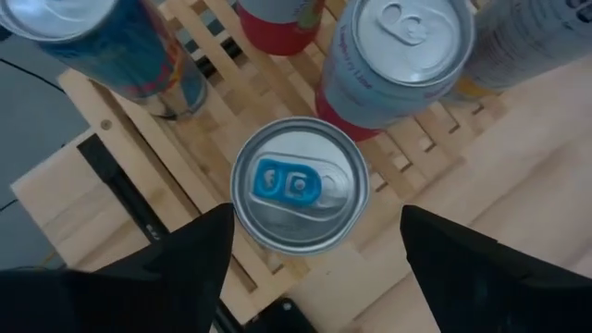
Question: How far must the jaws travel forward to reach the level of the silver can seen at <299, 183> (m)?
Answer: Still 0.006 m.

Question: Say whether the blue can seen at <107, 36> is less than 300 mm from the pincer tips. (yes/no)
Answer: yes

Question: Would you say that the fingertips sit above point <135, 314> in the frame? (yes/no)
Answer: Yes.

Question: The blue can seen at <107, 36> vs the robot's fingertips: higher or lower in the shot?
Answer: In the shot, the blue can seen at <107, 36> appears higher than the robot's fingertips.

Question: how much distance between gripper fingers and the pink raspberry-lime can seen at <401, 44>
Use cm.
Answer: Close to 8.7 cm.

